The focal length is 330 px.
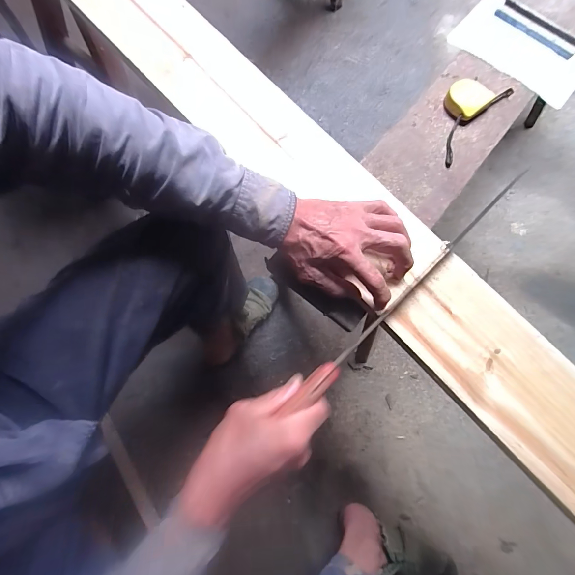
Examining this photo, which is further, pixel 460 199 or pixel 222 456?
pixel 460 199

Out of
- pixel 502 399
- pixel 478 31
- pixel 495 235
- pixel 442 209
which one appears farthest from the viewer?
pixel 495 235

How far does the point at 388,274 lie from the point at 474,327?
0.113 metres

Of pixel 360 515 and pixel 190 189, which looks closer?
pixel 190 189

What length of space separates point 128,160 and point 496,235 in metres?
1.018

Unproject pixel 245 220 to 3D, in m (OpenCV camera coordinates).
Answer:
(-0.043, -0.068, 0.338)

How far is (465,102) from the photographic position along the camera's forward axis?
47.2cm

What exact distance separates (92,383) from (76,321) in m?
0.073

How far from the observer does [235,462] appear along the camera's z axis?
0.274 m

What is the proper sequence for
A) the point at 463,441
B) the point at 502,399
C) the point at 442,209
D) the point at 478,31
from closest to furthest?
the point at 502,399
the point at 442,209
the point at 478,31
the point at 463,441

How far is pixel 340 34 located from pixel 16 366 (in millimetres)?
1356

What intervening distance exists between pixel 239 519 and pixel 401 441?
0.410 meters

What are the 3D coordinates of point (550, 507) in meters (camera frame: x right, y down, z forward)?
(0.573, 0.480, 0.717)

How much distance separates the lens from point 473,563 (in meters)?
0.702

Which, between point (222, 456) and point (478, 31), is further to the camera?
point (478, 31)

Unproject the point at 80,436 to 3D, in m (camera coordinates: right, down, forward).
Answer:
(-0.229, 0.165, 0.365)

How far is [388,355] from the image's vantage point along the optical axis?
33.09 inches

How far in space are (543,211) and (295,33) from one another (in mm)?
1041

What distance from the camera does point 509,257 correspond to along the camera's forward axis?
3.099 feet

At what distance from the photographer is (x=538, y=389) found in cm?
35.8

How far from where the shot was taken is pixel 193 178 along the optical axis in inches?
11.93

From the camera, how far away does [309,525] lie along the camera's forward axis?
2.436ft

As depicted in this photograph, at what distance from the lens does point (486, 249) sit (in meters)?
0.955
